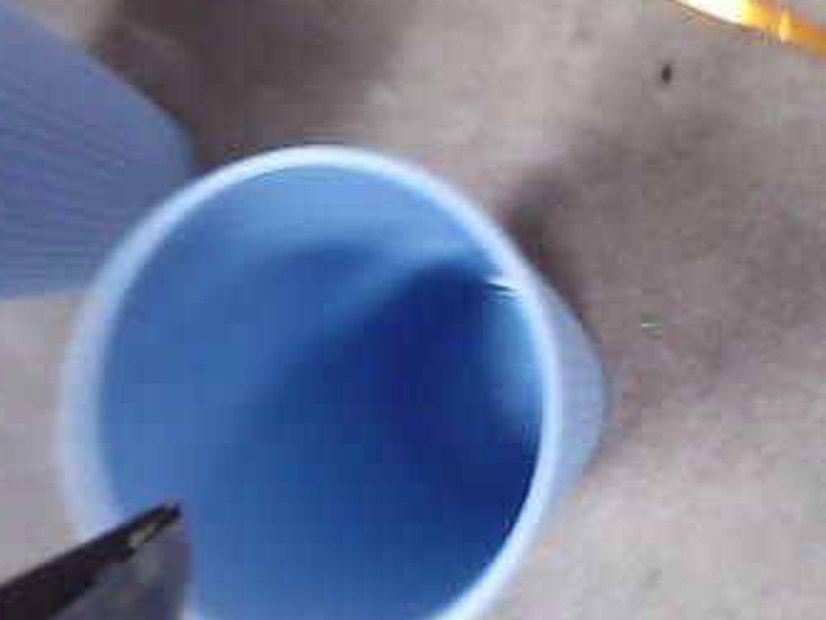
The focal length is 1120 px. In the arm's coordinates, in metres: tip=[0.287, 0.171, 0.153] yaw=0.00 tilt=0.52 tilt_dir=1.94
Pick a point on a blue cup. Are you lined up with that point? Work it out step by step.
Blue cup: at (322, 359)
Spot straight below the gripper: (690, 493)
Gap right in the image ≈ -0.078 m
Gap up in the image ≈ 0.029 m
Image right, in the arm's axes = (cos(yaw), sin(yaw)) = (cos(0.00), sin(0.00)) = (1.000, 0.000)
Image up, in the arm's axes = (-sin(yaw), cos(yaw)) = (0.000, 1.000)
Move = gap right × image right + gap up × image up = -0.078 × (1.000, 0.000) + 0.029 × (0.000, 1.000) = (-0.078, 0.029) m
Target = tip + move = (0.287, 0.171) + (-0.078, 0.029) = (0.209, 0.200) m
Distance to move = √((-0.078)² + 0.029²) = 0.083 m
Lined up (within 0.02 m)? 0.083 ≥ 0.02, so no
